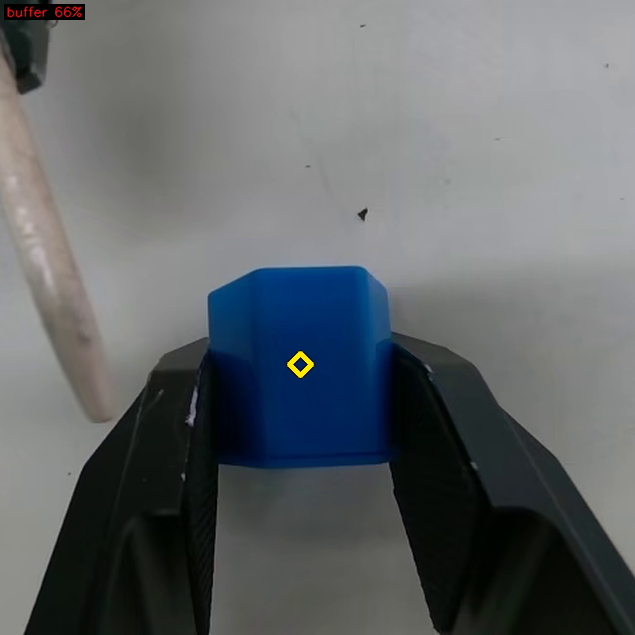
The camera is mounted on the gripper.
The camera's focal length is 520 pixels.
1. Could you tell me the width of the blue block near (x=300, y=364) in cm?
About 2.8 cm.
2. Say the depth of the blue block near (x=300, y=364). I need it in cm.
Depth: 7.6 cm.
